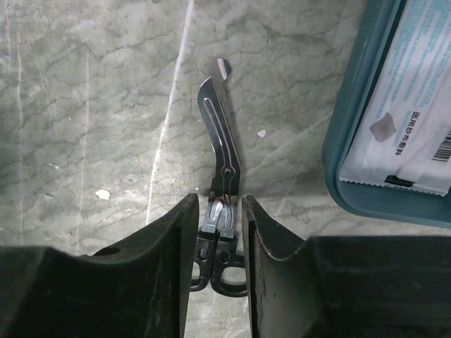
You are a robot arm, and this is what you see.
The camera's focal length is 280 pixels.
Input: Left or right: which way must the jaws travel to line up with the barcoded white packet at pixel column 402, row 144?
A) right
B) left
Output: A
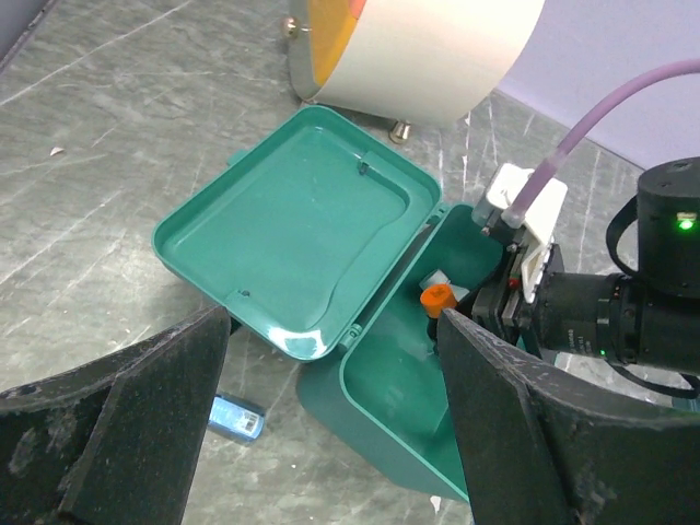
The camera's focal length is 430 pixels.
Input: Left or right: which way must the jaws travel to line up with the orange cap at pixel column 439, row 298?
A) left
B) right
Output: B
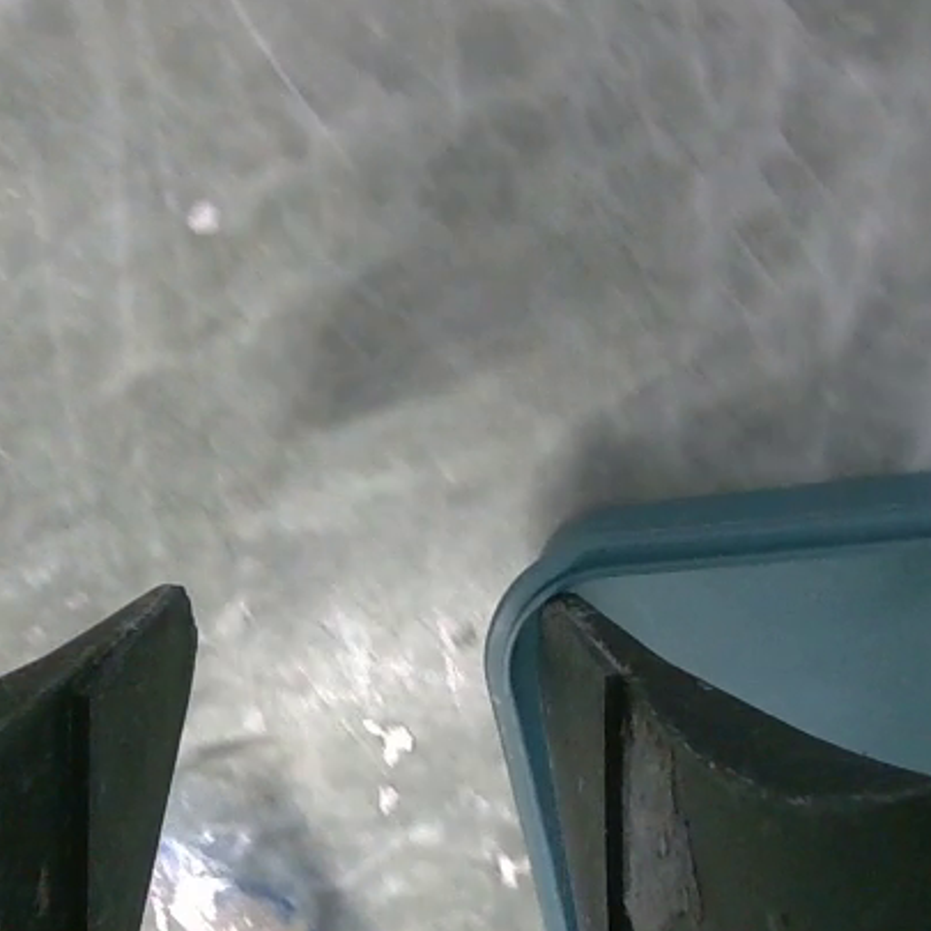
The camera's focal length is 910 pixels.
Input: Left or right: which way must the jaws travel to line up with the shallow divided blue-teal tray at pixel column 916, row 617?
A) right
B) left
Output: A
